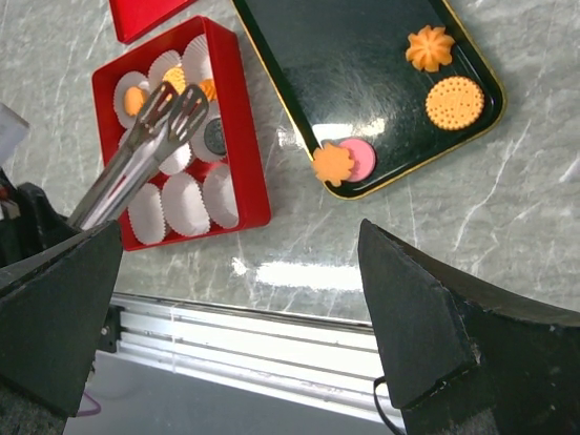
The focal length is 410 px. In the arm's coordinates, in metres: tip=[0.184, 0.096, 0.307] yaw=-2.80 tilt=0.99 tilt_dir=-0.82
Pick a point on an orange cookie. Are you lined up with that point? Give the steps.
Orange cookie: at (455, 103)
Where the gripper would land, going straight down: (409, 199)
Gap right in the image ~ 0.043 m
Gap up in the image ~ 0.089 m
Image right, in the arm's axes = (cos(yaw), sin(yaw)) = (cos(-2.80), sin(-2.80)) = (-0.942, -0.335)
Image up, in the arm's axes = (-sin(yaw), cos(yaw)) = (0.335, -0.942)
Move = gap right * image right + gap up * image up = 0.043 * (-0.942, -0.335) + 0.089 * (0.335, -0.942) = (-0.011, -0.098) m
Target = tip + move = (0.184, 0.096) + (-0.011, -0.098) = (0.173, -0.002) m
Length of the move = sqrt((-0.011)**2 + (-0.098)**2) = 0.099 m
Lined up (within 0.02 m)? 0.099 >= 0.02, so no
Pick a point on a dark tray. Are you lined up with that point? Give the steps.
Dark tray: at (329, 25)
Where the gripper would land, going straight down: (409, 199)
Gap right in the image ~ -0.082 m
Gap up in the image ~ 0.186 m
Image right, in the arm's axes = (cos(yaw), sin(yaw)) = (cos(-2.80), sin(-2.80)) = (-0.942, -0.335)
Image up, in the arm's axes = (-sin(yaw), cos(yaw)) = (0.335, -0.942)
Move = gap right * image right + gap up * image up = -0.082 * (-0.942, -0.335) + 0.186 * (0.335, -0.942) = (0.140, -0.148) m
Target = tip + move = (0.184, 0.096) + (0.140, -0.148) = (0.324, -0.052) m
Length of the move = sqrt(0.140**2 + (-0.148)**2) = 0.204 m
Lined up (within 0.02 m)? 0.204 >= 0.02, so no
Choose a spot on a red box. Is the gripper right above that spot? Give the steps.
Red box: at (242, 159)
Where the gripper would land, going straight down: (409, 199)
Gap right in the image ~ -0.169 m
Gap up in the image ~ 0.042 m
Image right, in the arm's axes = (cos(yaw), sin(yaw)) = (cos(-2.80), sin(-2.80)) = (-0.942, -0.335)
Image up, in the arm's axes = (-sin(yaw), cos(yaw)) = (0.335, -0.942)
Move = gap right * image right + gap up * image up = -0.169 * (-0.942, -0.335) + 0.042 * (0.335, -0.942) = (0.173, 0.017) m
Target = tip + move = (0.184, 0.096) + (0.173, 0.017) = (0.357, 0.113) m
Length of the move = sqrt(0.173**2 + 0.017**2) = 0.174 m
Lined up (within 0.02 m)? 0.174 >= 0.02, so no
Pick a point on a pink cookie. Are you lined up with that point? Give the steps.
Pink cookie: at (361, 151)
Where the gripper would land, going straight down: (409, 199)
Gap right in the image ~ -0.044 m
Gap up in the image ~ 0.047 m
Image right, in the arm's axes = (cos(yaw), sin(yaw)) = (cos(-2.80), sin(-2.80)) = (-0.942, -0.335)
Image up, in the arm's axes = (-sin(yaw), cos(yaw)) = (0.335, -0.942)
Move = gap right * image right + gap up * image up = -0.044 * (-0.942, -0.335) + 0.047 * (0.335, -0.942) = (0.057, -0.030) m
Target = tip + move = (0.184, 0.096) + (0.057, -0.030) = (0.241, 0.066) m
Length of the move = sqrt(0.057**2 + (-0.030)**2) = 0.064 m
Lined up (within 0.02 m)? 0.064 >= 0.02, so no
